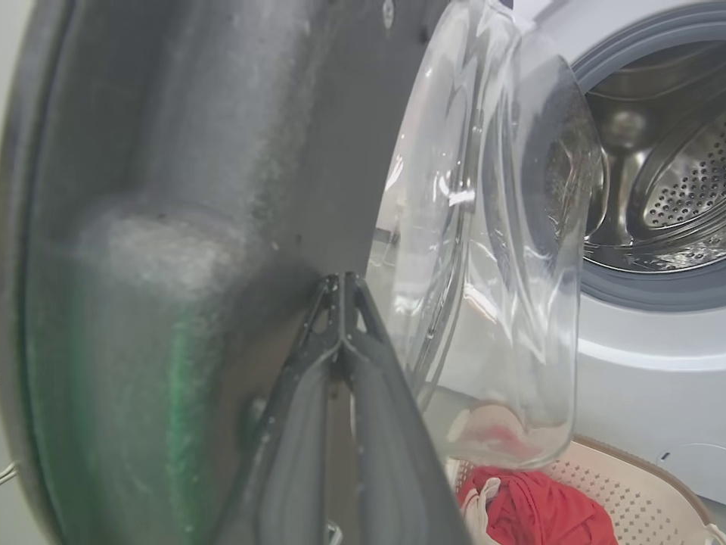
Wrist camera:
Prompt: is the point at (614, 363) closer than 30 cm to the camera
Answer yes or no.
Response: no

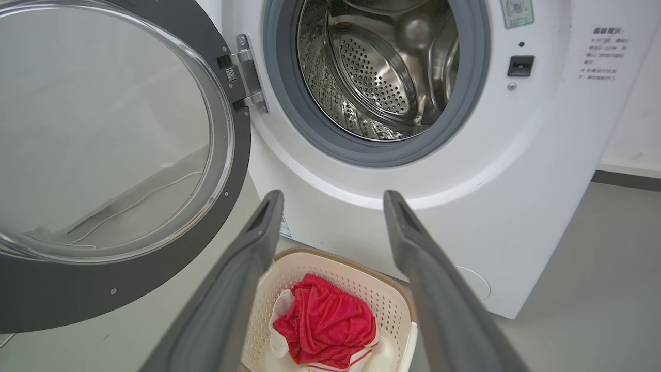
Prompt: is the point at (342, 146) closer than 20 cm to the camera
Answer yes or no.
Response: no

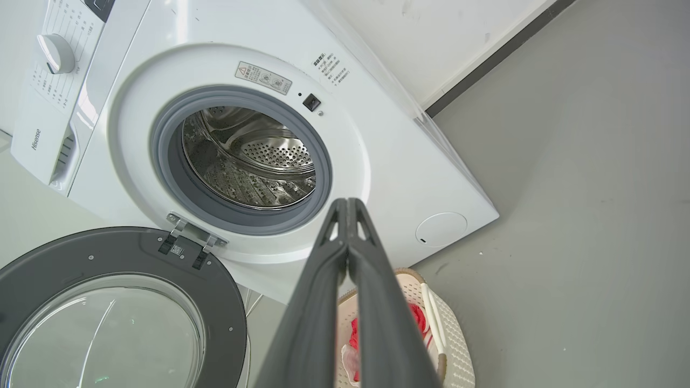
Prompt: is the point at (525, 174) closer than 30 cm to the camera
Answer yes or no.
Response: no

